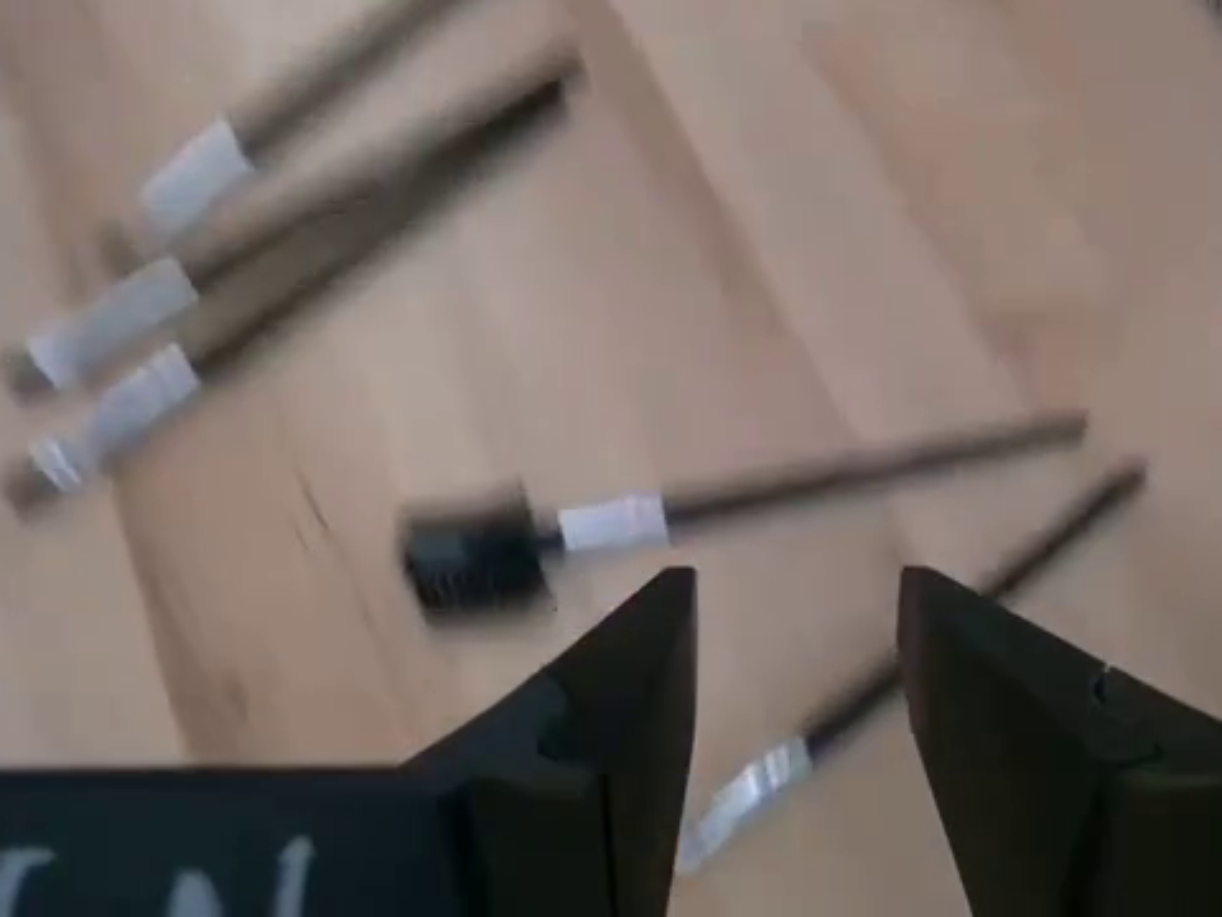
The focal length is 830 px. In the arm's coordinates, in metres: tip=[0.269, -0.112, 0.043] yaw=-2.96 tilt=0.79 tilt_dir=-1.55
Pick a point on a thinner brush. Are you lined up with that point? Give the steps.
Thinner brush: at (859, 704)
Going straight down, the gripper lands at: (736, 683)
Gap right in the image ≈ 0.025 m
Gap up in the image ≈ -0.004 m
Image right, in the arm's axes = (cos(yaw), sin(yaw)) = (cos(-2.96), sin(-2.96)) = (-0.984, -0.181)
Image up, in the arm's axes = (-sin(yaw), cos(yaw)) = (0.181, -0.984)
Move = gap right * image right + gap up * image up = 0.025 * (-0.984, -0.181) + (-0.004) * (0.181, -0.984) = (-0.025, -0.001) m
Goal = tip + move = (0.269, -0.112) + (-0.025, -0.001) = (0.244, -0.113) m
Distance to move = sqrt((-0.025)^2 + (-0.001)^2) = 0.025 m
Lined up (within 0.02 m)? 0.025 >= 0.02, so no
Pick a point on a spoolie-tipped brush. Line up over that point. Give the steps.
Spoolie-tipped brush: at (670, 520)
Going straight down, the gripper lands at: (736, 683)
Gap right in the image ≈ -0.014 m
Gap up in the image ≈ 0.031 m
Image right, in the arm's axes = (cos(yaw), sin(yaw)) = (cos(-2.96), sin(-2.96)) = (-0.984, -0.181)
Image up, in the arm's axes = (-sin(yaw), cos(yaw)) = (0.181, -0.984)
Move = gap right * image right + gap up * image up = -0.014 * (-0.984, -0.181) + 0.031 * (0.181, -0.984) = (0.019, -0.028) m
Goal = tip + move = (0.269, -0.112) + (0.019, -0.028) = (0.288, -0.140) m
Distance to move = sqrt(0.019^2 + (-0.028)^2) = 0.034 m
Lined up already (within 0.02 m)? 0.034 >= 0.02, so no
